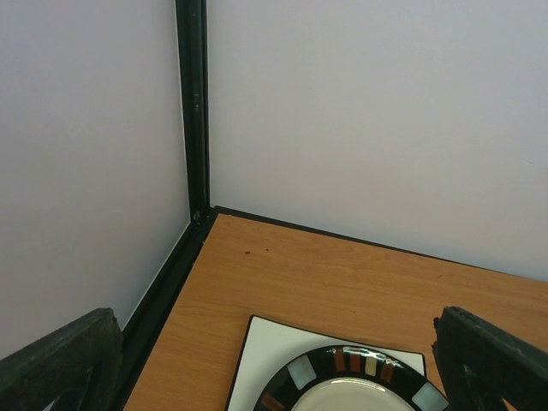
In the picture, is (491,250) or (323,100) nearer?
(323,100)

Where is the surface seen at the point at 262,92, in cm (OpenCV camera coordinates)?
(-1.2, -16.1, 47.1)

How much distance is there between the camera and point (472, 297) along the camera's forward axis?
502 mm

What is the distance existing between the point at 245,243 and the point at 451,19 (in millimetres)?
400

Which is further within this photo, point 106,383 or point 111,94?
point 111,94

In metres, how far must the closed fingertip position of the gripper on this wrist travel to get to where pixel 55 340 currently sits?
0.05

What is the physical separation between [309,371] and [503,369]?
1.093 ft

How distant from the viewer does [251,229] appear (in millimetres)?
565

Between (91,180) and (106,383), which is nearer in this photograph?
(106,383)

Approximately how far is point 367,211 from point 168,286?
34.0cm

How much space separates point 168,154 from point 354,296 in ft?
1.10

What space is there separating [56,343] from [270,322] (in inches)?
14.23

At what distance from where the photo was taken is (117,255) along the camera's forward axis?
16.00 inches

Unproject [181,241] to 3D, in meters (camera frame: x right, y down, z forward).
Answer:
(-0.156, 0.060, 0.587)

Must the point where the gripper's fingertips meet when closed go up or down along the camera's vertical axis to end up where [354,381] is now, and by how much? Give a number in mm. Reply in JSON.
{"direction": "down", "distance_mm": 158}

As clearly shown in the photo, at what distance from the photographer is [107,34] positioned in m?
0.30

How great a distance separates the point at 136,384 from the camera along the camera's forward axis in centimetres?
36.1

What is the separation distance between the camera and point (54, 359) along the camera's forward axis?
6.8 cm

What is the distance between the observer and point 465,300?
496 millimetres

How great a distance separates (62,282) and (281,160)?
1.112ft

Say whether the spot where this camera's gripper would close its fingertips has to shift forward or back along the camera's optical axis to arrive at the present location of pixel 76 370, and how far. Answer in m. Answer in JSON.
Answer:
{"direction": "back", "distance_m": 0.020}

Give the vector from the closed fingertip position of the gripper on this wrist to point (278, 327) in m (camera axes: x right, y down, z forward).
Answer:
(0.008, 0.113, 0.314)

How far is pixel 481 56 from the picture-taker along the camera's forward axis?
1.260 feet

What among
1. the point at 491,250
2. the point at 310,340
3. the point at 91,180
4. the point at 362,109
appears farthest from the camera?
the point at 491,250

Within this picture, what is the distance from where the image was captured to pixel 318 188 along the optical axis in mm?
552

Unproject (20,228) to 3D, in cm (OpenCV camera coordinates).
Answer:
(-19.4, 1.7, 25.6)

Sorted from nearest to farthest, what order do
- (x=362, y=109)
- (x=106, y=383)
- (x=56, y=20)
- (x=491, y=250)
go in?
(x=106, y=383)
(x=56, y=20)
(x=362, y=109)
(x=491, y=250)
